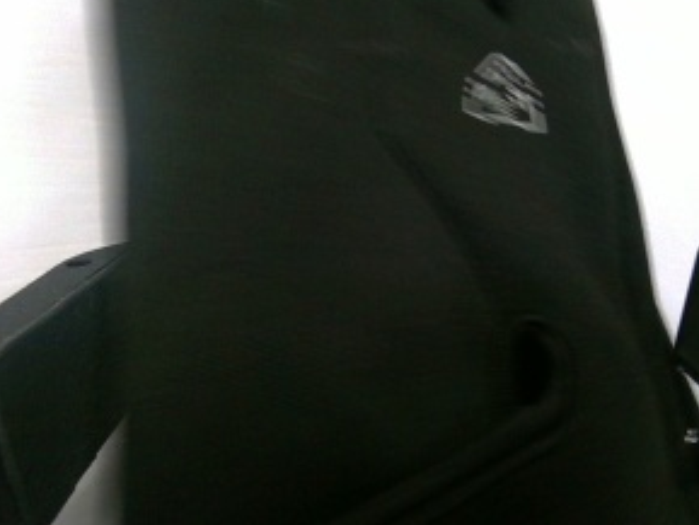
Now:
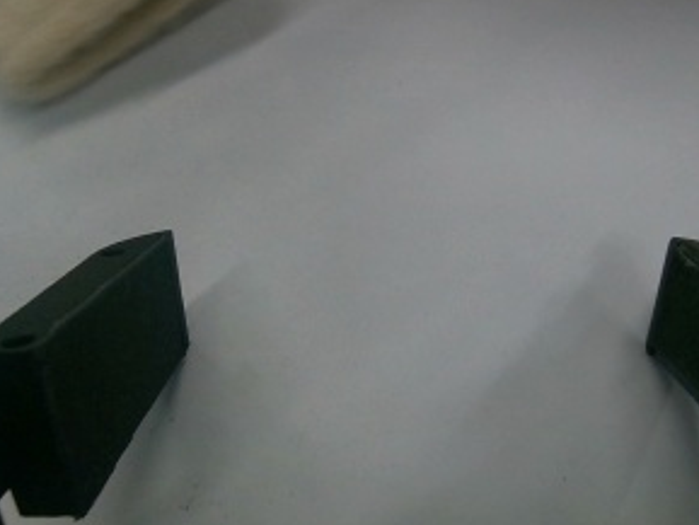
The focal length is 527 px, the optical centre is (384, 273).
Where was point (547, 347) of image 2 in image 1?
out of view
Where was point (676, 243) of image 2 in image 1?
on the gripper
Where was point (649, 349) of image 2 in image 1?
on the gripper
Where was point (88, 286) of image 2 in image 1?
on the gripper
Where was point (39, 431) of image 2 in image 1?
on the gripper
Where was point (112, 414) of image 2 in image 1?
on the gripper
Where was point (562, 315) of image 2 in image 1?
out of view
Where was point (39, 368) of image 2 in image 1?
on the gripper
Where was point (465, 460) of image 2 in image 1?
out of view
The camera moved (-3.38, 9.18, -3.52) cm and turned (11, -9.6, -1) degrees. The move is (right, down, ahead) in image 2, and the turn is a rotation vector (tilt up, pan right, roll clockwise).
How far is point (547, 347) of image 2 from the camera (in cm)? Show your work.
Match in image 1: out of view, so can't triangulate
Depth ≈ 10.1 cm
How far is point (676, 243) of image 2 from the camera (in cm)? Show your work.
Match in image 1: it moves with the camera, so can't triangulate
Depth ≈ 8.6 cm
